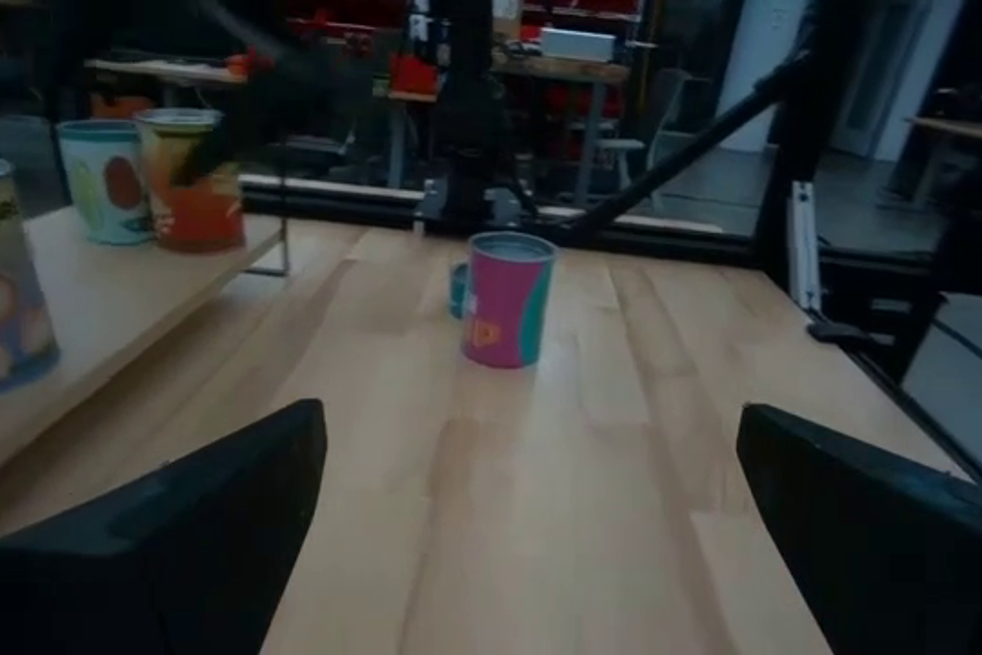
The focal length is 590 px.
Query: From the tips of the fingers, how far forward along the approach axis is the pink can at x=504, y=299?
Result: 29.3 cm.
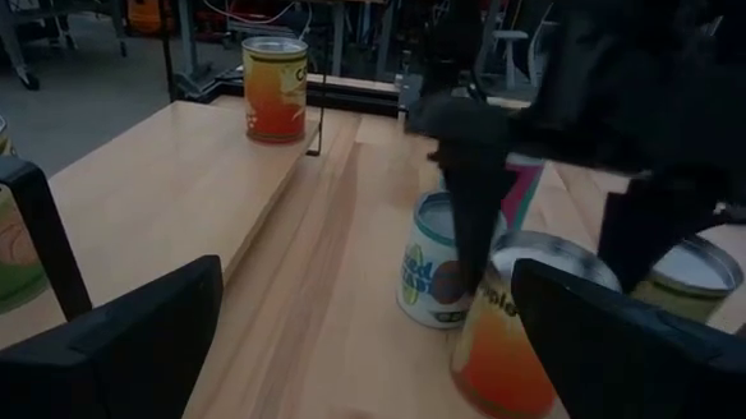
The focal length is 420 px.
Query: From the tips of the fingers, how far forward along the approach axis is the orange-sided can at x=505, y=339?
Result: 8.6 cm.
